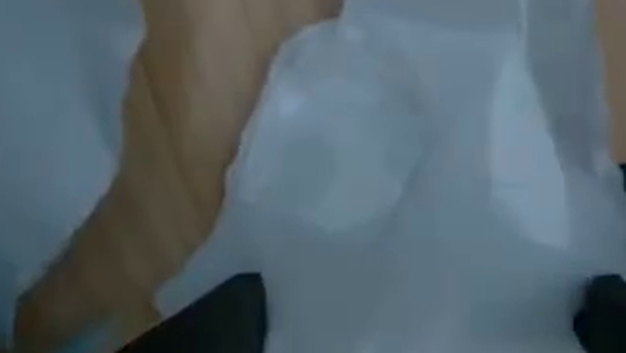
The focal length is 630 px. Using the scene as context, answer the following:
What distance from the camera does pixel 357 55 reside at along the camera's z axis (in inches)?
3.85

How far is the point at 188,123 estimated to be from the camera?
3.82 inches

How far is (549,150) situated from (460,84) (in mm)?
18

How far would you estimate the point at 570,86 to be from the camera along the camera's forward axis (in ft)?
0.322

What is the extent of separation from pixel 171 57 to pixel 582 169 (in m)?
0.068

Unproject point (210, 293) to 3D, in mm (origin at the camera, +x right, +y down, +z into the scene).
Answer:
(-15, 17, 93)

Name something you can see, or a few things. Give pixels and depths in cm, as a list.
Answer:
- crumpled white paper (427, 167): 10.5 cm

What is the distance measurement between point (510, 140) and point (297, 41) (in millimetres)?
39

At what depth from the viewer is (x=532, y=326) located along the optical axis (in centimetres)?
11.0

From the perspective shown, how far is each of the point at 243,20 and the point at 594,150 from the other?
0.196 feet

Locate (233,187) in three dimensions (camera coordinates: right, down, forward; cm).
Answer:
(-1.3, 0.2, 10.3)

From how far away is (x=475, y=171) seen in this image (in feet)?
0.338

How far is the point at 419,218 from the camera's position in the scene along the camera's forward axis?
10.6 centimetres

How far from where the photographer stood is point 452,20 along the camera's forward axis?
97mm

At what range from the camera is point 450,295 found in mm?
109
